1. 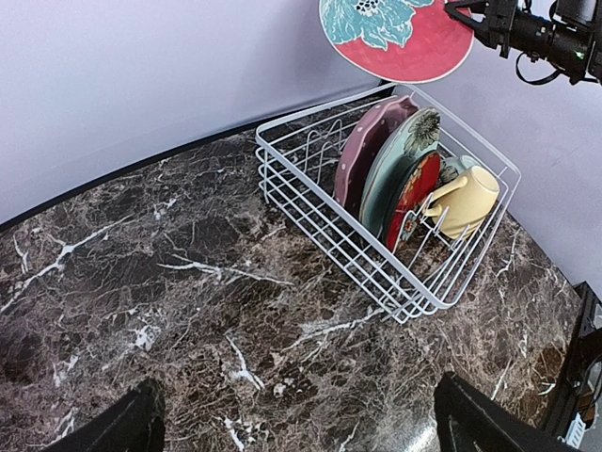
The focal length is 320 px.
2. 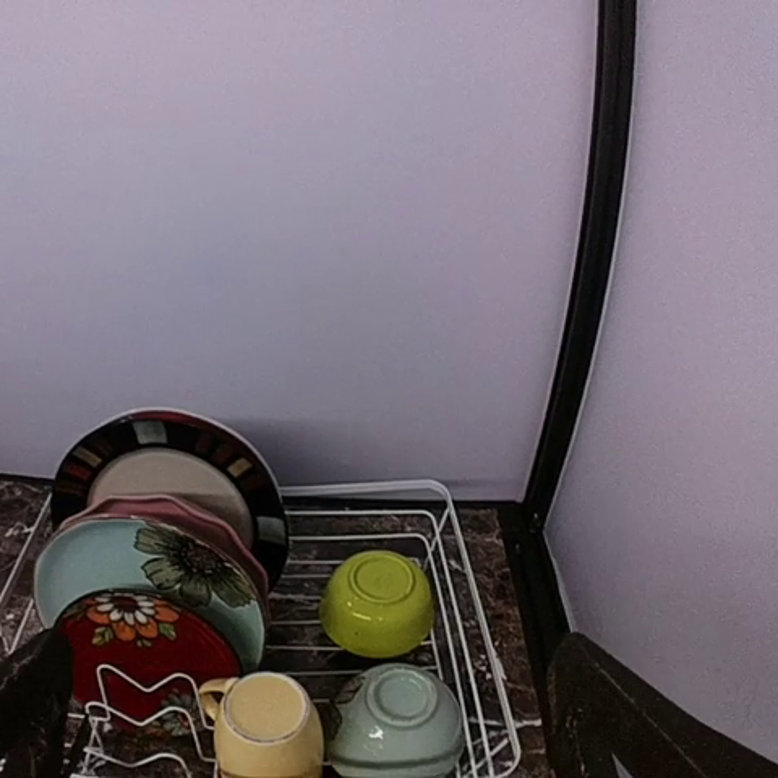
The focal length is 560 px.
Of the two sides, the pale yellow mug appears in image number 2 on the left.
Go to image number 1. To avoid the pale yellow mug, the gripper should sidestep left.
